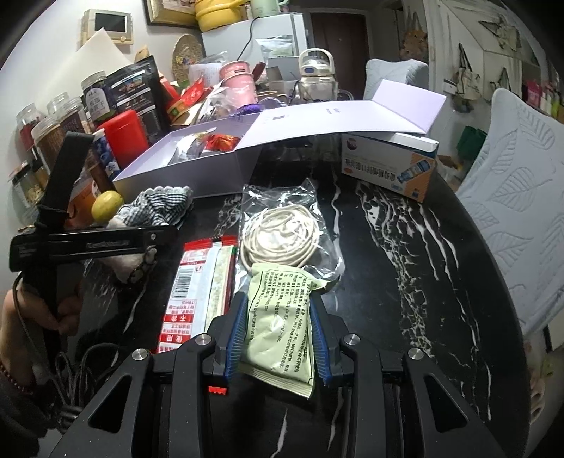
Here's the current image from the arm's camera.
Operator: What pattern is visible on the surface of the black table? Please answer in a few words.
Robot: White, marble-like veining
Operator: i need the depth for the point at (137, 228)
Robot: 15.3 cm
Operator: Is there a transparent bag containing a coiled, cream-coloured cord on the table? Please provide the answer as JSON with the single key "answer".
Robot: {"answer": "yes"}
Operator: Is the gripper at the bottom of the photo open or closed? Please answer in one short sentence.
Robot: The gripper is open.
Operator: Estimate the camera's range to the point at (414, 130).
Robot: 18.8 cm
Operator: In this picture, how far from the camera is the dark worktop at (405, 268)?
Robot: 16.1 cm
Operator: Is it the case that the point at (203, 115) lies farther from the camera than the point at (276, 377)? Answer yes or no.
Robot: Yes
